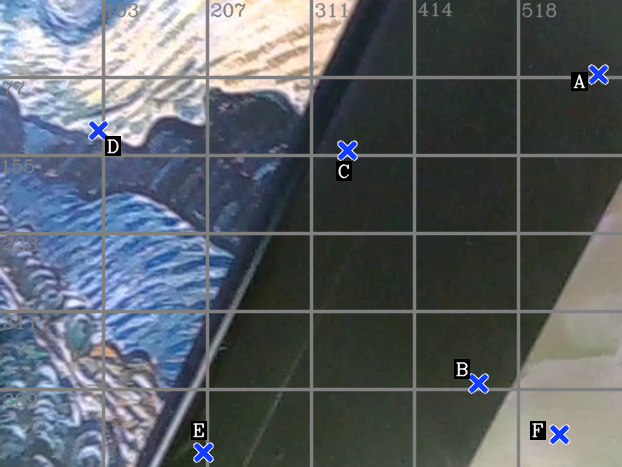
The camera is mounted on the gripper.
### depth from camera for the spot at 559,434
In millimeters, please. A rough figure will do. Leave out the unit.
145

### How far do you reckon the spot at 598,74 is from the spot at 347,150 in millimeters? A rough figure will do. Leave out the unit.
57

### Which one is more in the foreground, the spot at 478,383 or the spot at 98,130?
spot at 98,130

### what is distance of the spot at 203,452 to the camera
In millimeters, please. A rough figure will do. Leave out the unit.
100

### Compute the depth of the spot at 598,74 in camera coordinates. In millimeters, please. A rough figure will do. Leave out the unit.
123

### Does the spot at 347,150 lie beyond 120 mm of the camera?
no

